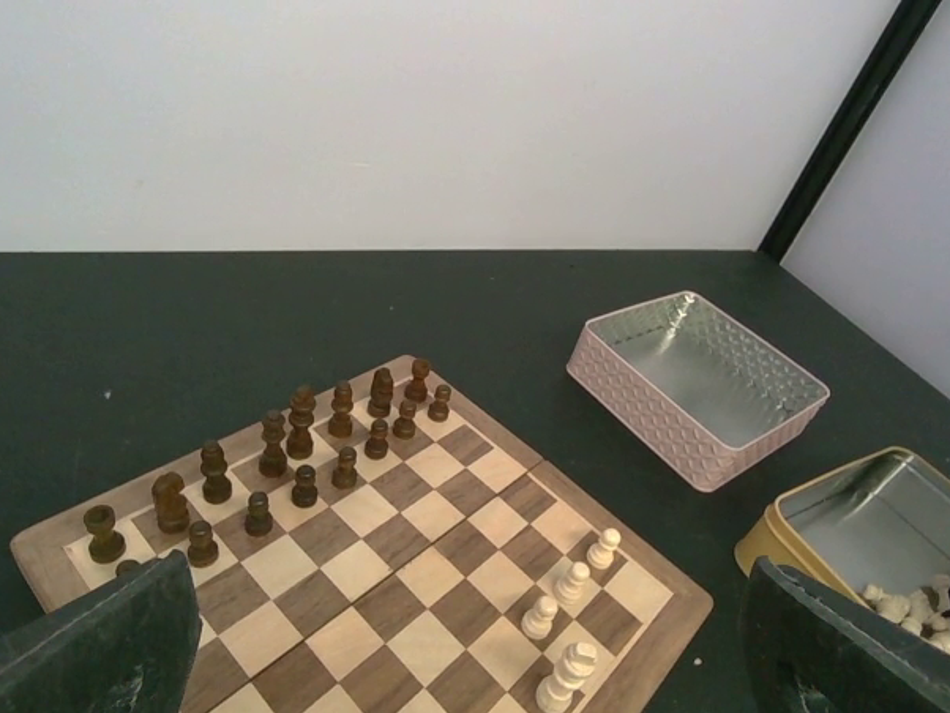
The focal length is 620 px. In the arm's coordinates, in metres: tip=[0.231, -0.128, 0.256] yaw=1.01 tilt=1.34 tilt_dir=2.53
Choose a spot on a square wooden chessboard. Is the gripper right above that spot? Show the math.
Square wooden chessboard: at (362, 634)
Spot straight below the gripper: below the picture
Offset right in the picture ≈ -0.007 m
Offset up in the picture ≈ 0.111 m
Picture right, in the arm's axes = (cos(yaw), sin(yaw)) = (cos(1.01), sin(1.01)) = (0.532, 0.847)
Picture up, in the arm's axes = (-sin(yaw), cos(yaw)) = (-0.847, 0.532)
Move = offset right × picture right + offset up × picture up = -0.007 × (0.532, 0.847) + 0.111 × (-0.847, 0.532) = (-0.098, 0.053) m
Target = tip + move = (0.231, -0.128) + (-0.098, 0.053) = (0.133, -0.075) m
Distance to move = √((-0.098)² + 0.053²) = 0.111 m
Lined up (within 0.02 m)? 0.111 ≥ 0.02, so no
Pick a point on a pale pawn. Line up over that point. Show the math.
Pale pawn: at (600, 552)
Spot straight below the gripper: below the picture
Offset right in the picture ≈ 0.128 m
Offset up in the picture ≈ 0.176 m
Picture right, in the arm's axes = (cos(yaw), sin(yaw)) = (cos(1.01), sin(1.01)) = (0.532, 0.847)
Picture up, in the arm's axes = (-sin(yaw), cos(yaw)) = (-0.847, 0.532)
Move = offset right × picture right + offset up × picture up = 0.128 × (0.532, 0.847) + 0.176 × (-0.847, 0.532) = (-0.081, 0.202) m
Target = tip + move = (0.231, -0.128) + (-0.081, 0.202) = (0.150, 0.074) m
Distance to move = √((-0.081)² + 0.202²) = 0.218 m
Lined up before the move (within 0.02 m)? 0.218 ≥ 0.02, so no
